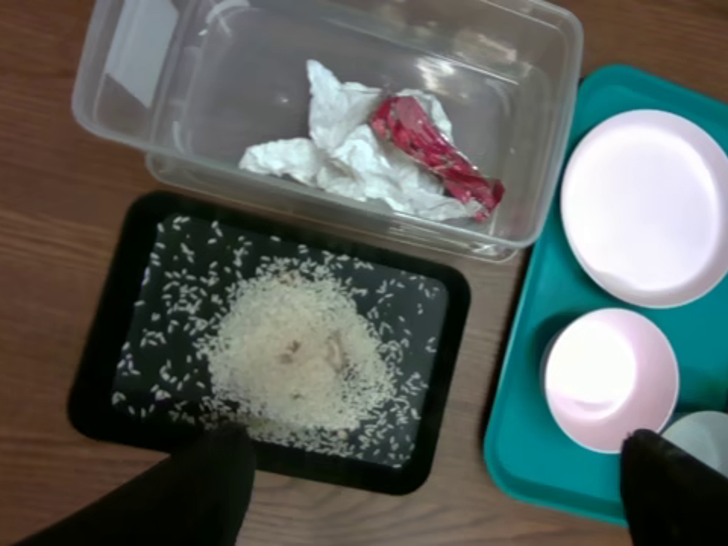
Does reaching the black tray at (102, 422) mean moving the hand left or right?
left

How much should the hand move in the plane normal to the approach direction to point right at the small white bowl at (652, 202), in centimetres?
right: 20.7 / down: 7.5

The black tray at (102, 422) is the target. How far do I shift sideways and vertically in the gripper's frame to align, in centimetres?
left: 26.3 / down: 19.9

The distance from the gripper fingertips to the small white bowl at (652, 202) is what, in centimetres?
44.7

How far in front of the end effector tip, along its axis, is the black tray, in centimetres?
22.0

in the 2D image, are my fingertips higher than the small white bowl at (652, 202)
no

